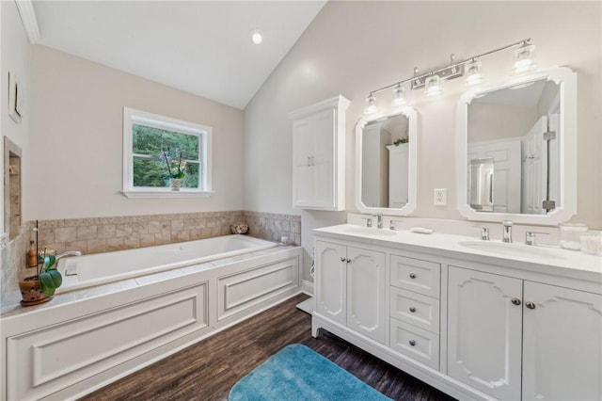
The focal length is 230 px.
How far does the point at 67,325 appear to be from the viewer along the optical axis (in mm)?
1386

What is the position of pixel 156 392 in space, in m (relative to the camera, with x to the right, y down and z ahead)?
(-0.89, 1.18, 1.45)

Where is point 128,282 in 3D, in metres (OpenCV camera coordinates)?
(-1.25, 0.60, 1.70)

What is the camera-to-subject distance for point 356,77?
91.4 inches

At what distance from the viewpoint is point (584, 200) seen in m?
1.29

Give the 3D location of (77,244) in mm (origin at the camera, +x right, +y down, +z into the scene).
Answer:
(-2205, 432, 2312)

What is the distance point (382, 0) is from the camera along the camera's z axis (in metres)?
2.10

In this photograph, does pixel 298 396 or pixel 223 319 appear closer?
pixel 298 396

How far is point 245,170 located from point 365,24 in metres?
2.36

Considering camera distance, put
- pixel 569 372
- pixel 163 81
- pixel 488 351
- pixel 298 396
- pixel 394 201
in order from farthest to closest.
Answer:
pixel 163 81, pixel 394 201, pixel 298 396, pixel 488 351, pixel 569 372

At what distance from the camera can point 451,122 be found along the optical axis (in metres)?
1.74

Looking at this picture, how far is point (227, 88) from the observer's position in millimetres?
3174

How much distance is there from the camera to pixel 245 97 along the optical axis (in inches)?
135

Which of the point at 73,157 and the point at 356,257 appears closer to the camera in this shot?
the point at 356,257

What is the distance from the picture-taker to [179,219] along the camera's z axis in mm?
3010

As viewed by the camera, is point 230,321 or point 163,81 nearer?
point 230,321

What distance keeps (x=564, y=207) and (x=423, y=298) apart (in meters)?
0.94

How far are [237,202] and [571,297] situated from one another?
340 cm

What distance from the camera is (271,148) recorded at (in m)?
3.20

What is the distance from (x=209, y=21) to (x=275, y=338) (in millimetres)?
3076

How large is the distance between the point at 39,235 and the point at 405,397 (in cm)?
321

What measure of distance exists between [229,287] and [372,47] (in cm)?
260

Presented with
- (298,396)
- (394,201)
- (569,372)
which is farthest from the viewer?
(394,201)
